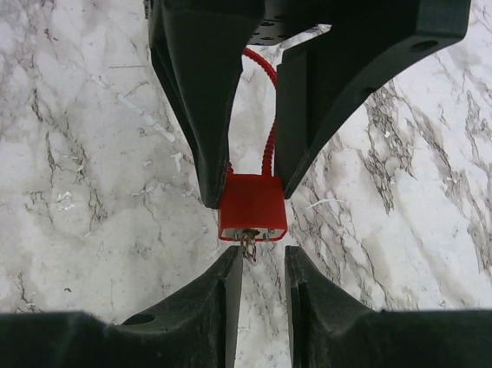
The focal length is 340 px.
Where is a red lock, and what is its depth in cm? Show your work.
Pixel: (253, 201)
Opposite edges: (220, 206), (285, 208)
Size in the image = sqrt((285 - 220)^2 + (208 - 206)^2) = 65 px
Actual size ≈ 3.2 cm
Distance = focal length * actual size / size in the image = 340 * 3.2 / 65 = 16.7 cm
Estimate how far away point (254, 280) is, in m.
0.29
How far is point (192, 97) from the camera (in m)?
0.11
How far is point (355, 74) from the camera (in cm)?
11.8
